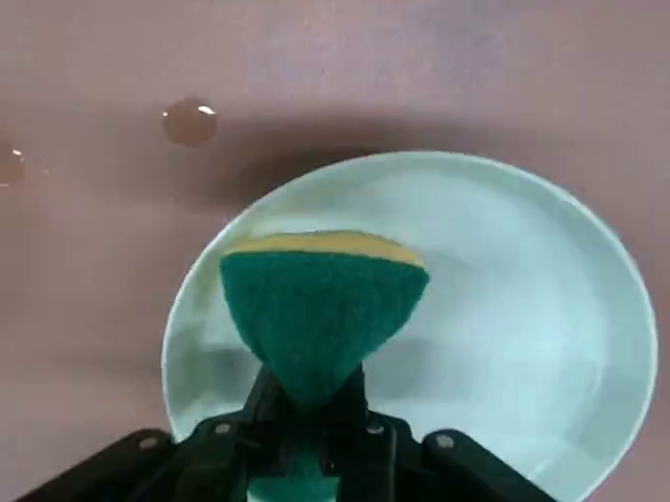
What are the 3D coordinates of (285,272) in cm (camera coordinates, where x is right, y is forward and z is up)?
(-1.6, 12.1, -0.5)

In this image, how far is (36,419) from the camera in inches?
7.24

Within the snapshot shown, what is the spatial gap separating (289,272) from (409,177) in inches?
2.03

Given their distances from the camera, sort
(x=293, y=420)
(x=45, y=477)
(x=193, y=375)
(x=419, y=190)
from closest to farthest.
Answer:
(x=293, y=420)
(x=419, y=190)
(x=193, y=375)
(x=45, y=477)

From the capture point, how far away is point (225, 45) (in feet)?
0.427

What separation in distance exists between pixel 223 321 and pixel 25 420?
0.374 feet

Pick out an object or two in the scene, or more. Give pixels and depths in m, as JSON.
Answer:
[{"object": "sponge", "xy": [313, 314], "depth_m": 0.122}]

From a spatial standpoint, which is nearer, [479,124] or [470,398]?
[479,124]

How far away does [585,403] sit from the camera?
0.164 metres

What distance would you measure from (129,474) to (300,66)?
0.403ft

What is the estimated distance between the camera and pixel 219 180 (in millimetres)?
145

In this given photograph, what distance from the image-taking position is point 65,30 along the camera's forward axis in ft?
0.426

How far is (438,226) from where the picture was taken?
0.480ft

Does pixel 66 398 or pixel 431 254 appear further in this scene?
pixel 66 398

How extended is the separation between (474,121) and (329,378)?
0.097 meters

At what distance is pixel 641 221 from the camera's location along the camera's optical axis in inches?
5.78

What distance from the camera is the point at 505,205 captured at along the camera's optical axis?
140 mm

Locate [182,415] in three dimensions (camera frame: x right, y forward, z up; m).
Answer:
(-0.061, 0.159, -0.063)
